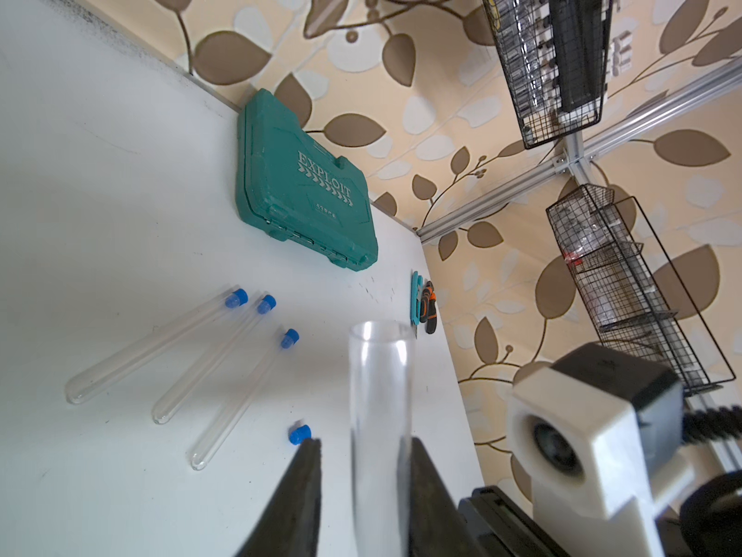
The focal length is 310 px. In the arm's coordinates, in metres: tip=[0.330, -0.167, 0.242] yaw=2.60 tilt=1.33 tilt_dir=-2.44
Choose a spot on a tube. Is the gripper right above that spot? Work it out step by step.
Tube: pixel (138, 352)
Going straight down, the gripper lands at: (89, 509)
Gap right in the image ≈ -0.014 m (measured in the arm's xy plane; from this camera angle, the point appears right of the landing spot)
Gap up in the image ≈ 0.097 m
Image right, in the arm's axes = (cos(yaw), sin(yaw)) = (cos(2.60), sin(2.60)) = (-0.857, 0.516)
Image up, in the arm's axes = (-sin(yaw), cos(yaw)) = (-0.516, -0.857)
Move = gap right · image right + gap up · image up = -0.014 · (-0.857, 0.516) + 0.097 · (-0.516, -0.857) = (-0.038, -0.090) m
Target = tip + move = (0.330, -0.167) + (-0.038, -0.090) = (0.292, -0.257) m
Length of the move = √((-0.038)² + (-0.090)²) = 0.098 m
Lined up (within 0.02 m)? 0.098 ≥ 0.02, so no
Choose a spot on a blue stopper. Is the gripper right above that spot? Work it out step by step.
Blue stopper: pixel (290, 337)
Going straight down, the gripper lands at: (89, 509)
Gap right in the image ≈ 0.122 m
Gap up in the image ≈ 0.164 m
Image right, in the arm's axes = (cos(yaw), sin(yaw)) = (cos(2.60), sin(2.60)) = (-0.857, 0.516)
Image up, in the arm's axes = (-sin(yaw), cos(yaw)) = (-0.516, -0.857)
Move = gap right · image right + gap up · image up = 0.122 · (-0.857, 0.516) + 0.164 · (-0.516, -0.857) = (-0.189, -0.078) m
Target = tip + move = (0.330, -0.167) + (-0.189, -0.078) = (0.141, -0.245) m
Length of the move = √((-0.189)² + (-0.078)²) = 0.204 m
Lined up (within 0.02 m)? 0.204 ≥ 0.02, so no
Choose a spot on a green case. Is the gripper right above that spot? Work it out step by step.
Green case: pixel (303, 194)
Going straight down, the gripper lands at: (89, 509)
Gap right in the image ≈ 0.066 m
Gap up in the image ≈ 0.325 m
Image right, in the arm's axes = (cos(yaw), sin(yaw)) = (cos(2.60), sin(2.60)) = (-0.857, 0.516)
Image up, in the arm's axes = (-sin(yaw), cos(yaw)) = (-0.516, -0.857)
Move = gap right · image right + gap up · image up = 0.066 · (-0.857, 0.516) + 0.325 · (-0.516, -0.857) = (-0.224, -0.244) m
Target = tip + move = (0.330, -0.167) + (-0.224, -0.244) = (0.106, -0.411) m
Length of the move = √((-0.224)² + (-0.244)²) = 0.331 m
Lined up (within 0.02 m)? 0.331 ≥ 0.02, so no
